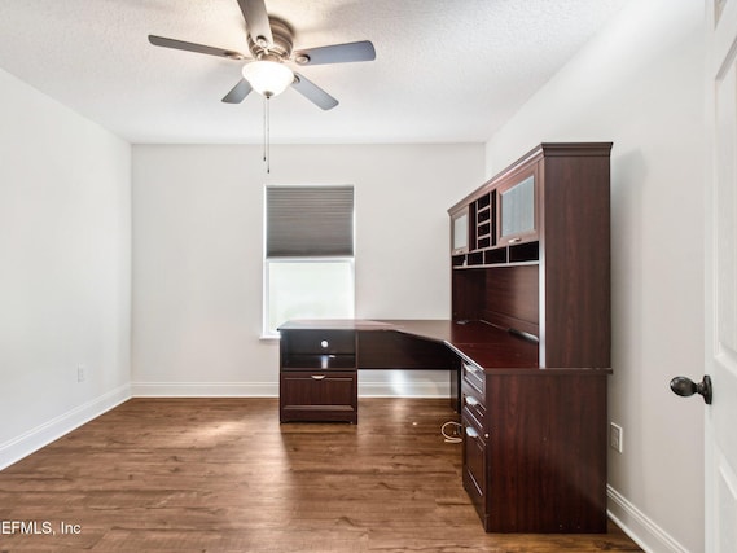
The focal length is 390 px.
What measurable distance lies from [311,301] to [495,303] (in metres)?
1.77

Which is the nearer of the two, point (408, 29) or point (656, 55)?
point (656, 55)

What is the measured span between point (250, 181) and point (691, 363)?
11.7ft

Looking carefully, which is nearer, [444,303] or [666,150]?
[666,150]

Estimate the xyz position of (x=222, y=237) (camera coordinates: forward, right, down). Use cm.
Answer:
(380, -147, -39)

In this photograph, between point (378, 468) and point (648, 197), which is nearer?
point (648, 197)

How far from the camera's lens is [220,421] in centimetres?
317

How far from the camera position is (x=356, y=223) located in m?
3.85

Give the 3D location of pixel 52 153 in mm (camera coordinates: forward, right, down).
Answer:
(2758, -2337, -909)

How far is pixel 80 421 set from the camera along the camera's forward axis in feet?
9.98

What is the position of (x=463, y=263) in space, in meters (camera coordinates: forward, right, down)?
(3.48, 0.83, -0.12)

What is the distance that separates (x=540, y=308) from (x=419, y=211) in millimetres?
2143

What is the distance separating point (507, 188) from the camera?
2.32 metres

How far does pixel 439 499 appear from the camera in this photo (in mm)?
2126

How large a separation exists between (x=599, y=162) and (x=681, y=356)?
0.91m

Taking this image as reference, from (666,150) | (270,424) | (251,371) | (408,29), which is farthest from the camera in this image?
(251,371)

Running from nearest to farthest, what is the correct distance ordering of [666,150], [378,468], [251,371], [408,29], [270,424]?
[666,150], [408,29], [378,468], [270,424], [251,371]

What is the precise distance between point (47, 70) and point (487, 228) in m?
3.07

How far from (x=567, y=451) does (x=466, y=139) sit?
2875 mm

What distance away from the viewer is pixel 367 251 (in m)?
3.86

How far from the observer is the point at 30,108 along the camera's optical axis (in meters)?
2.56

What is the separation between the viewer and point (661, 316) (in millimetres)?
1699

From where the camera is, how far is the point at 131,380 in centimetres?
375
